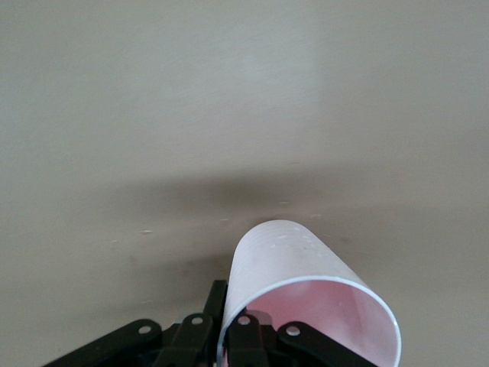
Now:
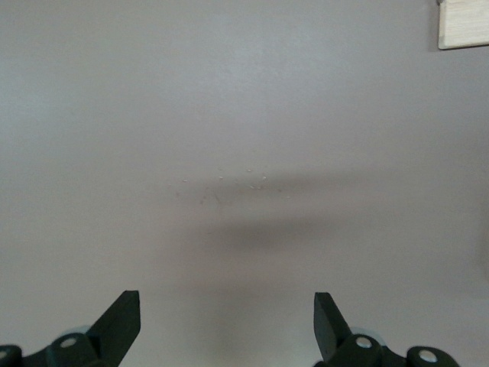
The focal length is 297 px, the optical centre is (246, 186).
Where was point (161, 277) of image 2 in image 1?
out of view
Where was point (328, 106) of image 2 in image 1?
[440, 67]
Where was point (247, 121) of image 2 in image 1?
[275, 103]
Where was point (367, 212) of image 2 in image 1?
out of view
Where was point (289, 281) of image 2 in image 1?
out of view
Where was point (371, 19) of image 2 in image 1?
out of view
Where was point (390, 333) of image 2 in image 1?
out of view
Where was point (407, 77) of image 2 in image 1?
out of view
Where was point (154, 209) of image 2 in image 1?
[83, 298]
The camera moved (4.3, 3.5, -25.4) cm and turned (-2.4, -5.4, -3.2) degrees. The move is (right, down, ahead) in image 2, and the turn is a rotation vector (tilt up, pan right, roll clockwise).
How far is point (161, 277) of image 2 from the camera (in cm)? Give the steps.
Match in image 1: out of view, so can't triangulate
Depth ≈ 54.4 cm
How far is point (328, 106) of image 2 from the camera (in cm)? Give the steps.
Match in image 1: (440, 67)
Lens distortion: small
Without the rotation = (440, 67) rotated by (2.4, 5.4, 3.2) degrees = (494, 56)
Shift in x = 494 - 328 = 166 px
Pixels from centre = 494 - 246 = 248 px
Depth = (focal length · move right - pixels from centre · move ahead) / shift = (297 · 4.3 - 248 · (-25.4)) / 166 = (1277.1 - (-6299.2)) / 166 = 7576.3 / 166 = 45.6 cm
